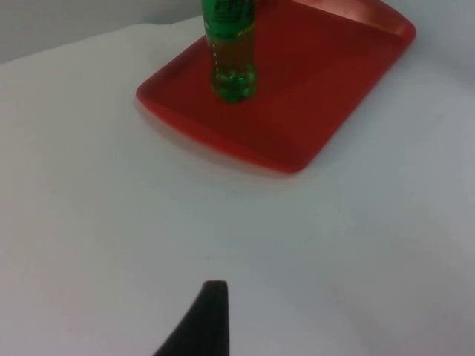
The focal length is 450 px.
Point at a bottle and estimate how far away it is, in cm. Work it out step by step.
Location: (230, 18)
Endpoints: (210, 51), (253, 50)
Span in the image = √((253 - 210)² + (51 - 50)²) = 43 px
Actual span ≈ 5.2 cm
Distance = focal length × actual span / span in the image = 450 × 5.2 / 43 = 54.4 cm
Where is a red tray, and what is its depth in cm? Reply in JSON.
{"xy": [323, 51], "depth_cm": 66.1}
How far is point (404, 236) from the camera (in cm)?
46.1
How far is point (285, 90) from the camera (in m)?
0.610
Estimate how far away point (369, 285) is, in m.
0.428
